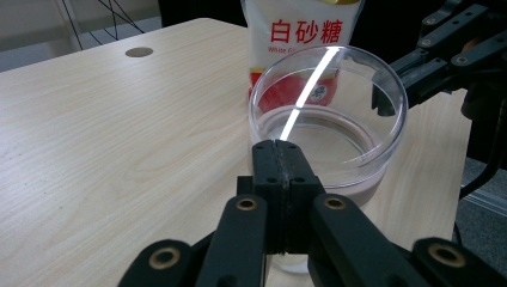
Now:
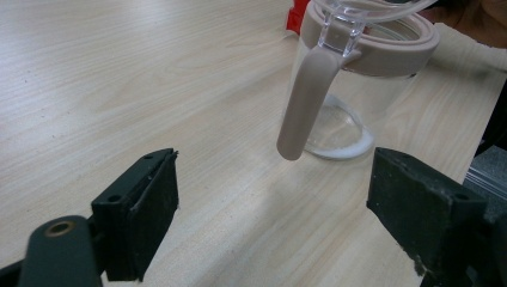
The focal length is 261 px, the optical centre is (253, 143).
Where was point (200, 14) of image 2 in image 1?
[163, 98]
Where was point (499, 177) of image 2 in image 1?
[489, 192]
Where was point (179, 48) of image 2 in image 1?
[140, 145]
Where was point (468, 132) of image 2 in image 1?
[440, 207]
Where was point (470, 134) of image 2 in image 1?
[443, 210]
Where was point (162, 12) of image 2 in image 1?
[124, 101]
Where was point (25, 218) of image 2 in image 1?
out of view
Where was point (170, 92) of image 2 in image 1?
[128, 207]
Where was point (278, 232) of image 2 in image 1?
out of view
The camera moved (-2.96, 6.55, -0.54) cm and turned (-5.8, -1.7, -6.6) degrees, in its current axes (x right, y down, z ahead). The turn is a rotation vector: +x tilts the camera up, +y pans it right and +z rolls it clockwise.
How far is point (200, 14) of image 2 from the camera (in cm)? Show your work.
In image 1: (163, 98)
Lens distortion: small
Without the rotation = (163, 98) rotated by (5.8, 1.7, 6.6) degrees = (177, 61)
Disparity in y = 61 - 14 = 47 px
Pixels from centre = 61 - 143 = -82 px
Depth = (focal length × move down - pixels from centre × move ahead) / disparity = (261 × 6.55 - (-82) × (-0.54)) / 47 = (1709.55 - 44.28) / 47 = 1665.27 / 47 = 35.4 cm
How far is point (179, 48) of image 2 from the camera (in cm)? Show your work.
In image 1: (140, 145)
Lens distortion: small
Without the rotation = (140, 145) rotated by (5.8, 1.7, 6.6) degrees = (150, 106)
Disparity in y = 106 - 48 = 58 px
Pixels from centre = 106 - 143 = -37 px
Depth = (focal length × move down - pixels from centre × move ahead) / disparity = (261 × 6.55 - (-37) × (-0.54)) / 58 = (1709.55 - 19.98) / 58 = 1689.57 / 58 = 29.1 cm
